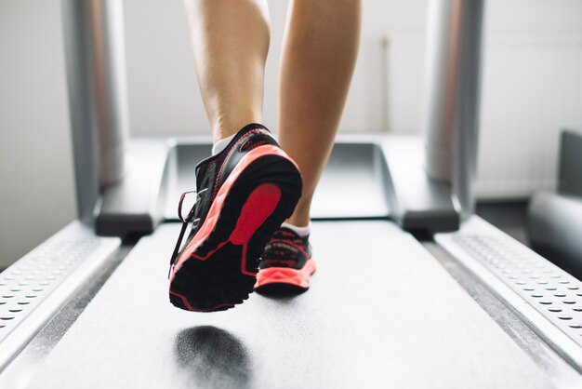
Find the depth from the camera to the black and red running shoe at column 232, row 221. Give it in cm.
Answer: I'd say 95.5 centimeters.
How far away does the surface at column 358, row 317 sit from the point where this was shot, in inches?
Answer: Around 43.7 inches.
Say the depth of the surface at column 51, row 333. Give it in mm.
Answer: Approximately 1084 millimeters.
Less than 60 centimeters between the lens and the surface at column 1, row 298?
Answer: no
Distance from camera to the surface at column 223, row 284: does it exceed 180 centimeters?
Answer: no
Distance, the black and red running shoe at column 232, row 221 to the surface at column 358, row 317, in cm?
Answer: I'd say 25.5 centimeters.
